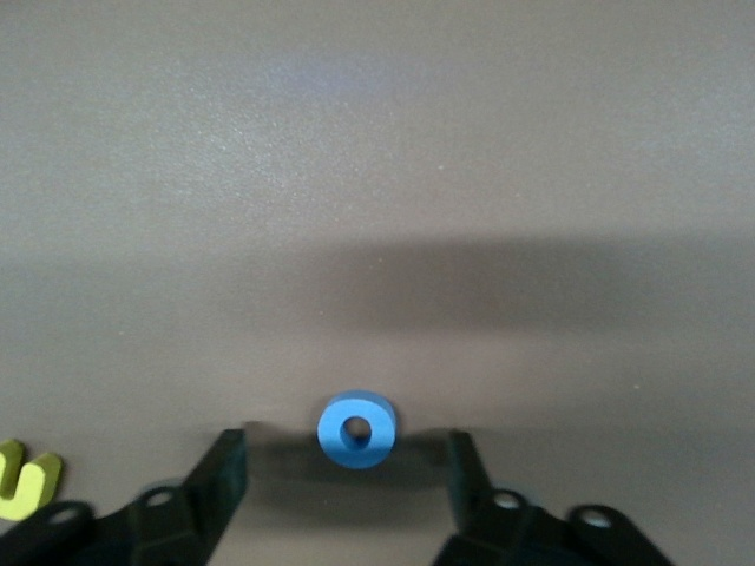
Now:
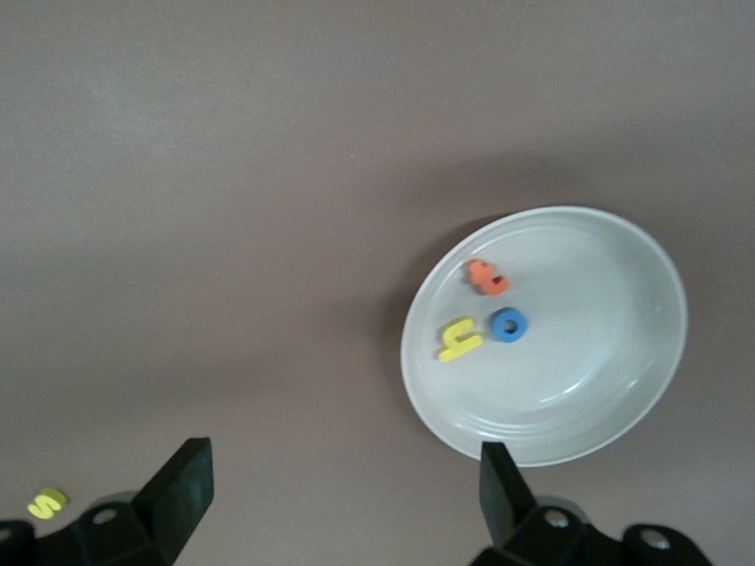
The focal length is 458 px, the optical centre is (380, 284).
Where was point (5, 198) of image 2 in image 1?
[257, 162]
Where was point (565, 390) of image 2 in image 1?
out of view
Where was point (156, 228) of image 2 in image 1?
[544, 273]
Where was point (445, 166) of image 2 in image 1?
out of view
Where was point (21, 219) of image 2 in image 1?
[273, 210]
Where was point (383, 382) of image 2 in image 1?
out of view
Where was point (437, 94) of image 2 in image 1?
out of view
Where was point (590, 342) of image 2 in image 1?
out of view
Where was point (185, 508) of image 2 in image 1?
on the gripper
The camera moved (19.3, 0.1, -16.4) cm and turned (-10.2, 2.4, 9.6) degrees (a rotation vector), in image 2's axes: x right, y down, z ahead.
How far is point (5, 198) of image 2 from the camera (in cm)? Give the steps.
In image 1: (257, 162)
Lens distortion: small
Without the rotation = (257, 162) rotated by (10.2, -2.4, -9.6) degrees = (200, 94)
Shift in x = 200 - 5 = 195 px
Pixels from centre = 200 - 380 = -180 px
Depth = (focal length * move right - pixels from centre * move ahead) / shift = (458 * 19.3 - (-180) * (-16.4)) / 195 = (8839.4 - 2952) / 195 = 5887.4 / 195 = 30.2 cm
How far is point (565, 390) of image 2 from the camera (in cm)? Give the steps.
In image 1: out of view, so can't triangulate
Depth: about 35.3 cm
